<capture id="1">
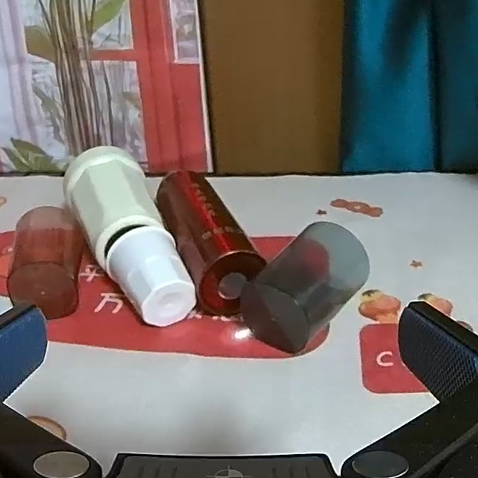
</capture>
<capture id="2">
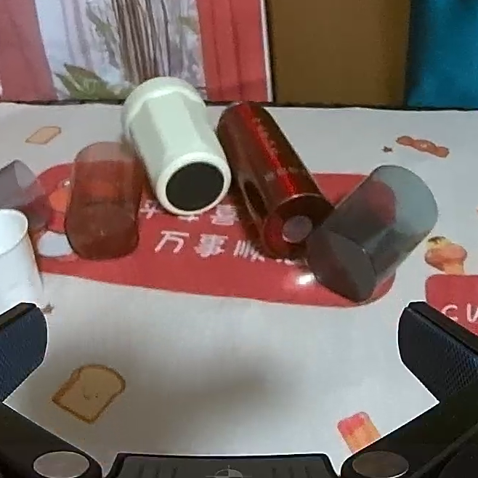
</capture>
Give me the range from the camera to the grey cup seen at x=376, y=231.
About 37.6 cm from the camera.

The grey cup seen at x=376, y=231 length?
Roughly 11.2 cm at its longest.

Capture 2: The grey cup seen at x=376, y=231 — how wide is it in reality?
It measures about 6.5 cm.

